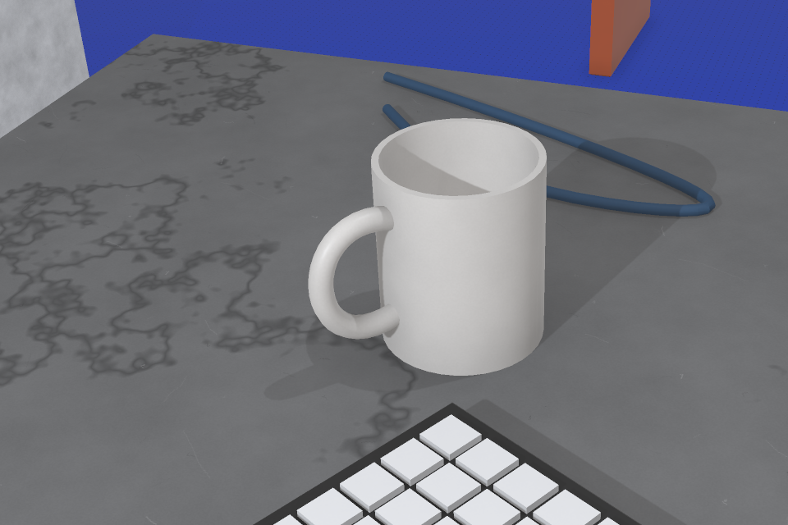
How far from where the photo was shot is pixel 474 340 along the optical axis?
50.4 centimetres

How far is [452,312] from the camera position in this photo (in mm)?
497

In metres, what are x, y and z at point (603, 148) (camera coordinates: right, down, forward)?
(0.112, -0.061, 0.666)

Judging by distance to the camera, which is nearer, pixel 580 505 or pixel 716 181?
pixel 580 505

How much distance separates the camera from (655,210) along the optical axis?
0.612m

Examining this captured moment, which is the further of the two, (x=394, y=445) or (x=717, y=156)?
(x=717, y=156)

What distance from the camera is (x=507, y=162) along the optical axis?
1.729ft

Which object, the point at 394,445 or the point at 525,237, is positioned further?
the point at 525,237

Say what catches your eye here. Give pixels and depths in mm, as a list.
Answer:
- mug (449, 248): 481 mm

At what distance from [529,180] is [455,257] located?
0.136ft

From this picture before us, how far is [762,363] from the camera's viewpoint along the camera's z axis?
1.676ft

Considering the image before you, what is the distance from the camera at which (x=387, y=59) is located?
2977 mm

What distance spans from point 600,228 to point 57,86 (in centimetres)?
231.1

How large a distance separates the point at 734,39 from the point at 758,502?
2.693m

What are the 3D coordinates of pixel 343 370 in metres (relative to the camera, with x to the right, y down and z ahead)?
(-0.021, 0.045, 0.521)

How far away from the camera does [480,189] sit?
0.542 metres

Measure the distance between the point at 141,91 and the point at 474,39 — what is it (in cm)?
234.9

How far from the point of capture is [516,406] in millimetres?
495
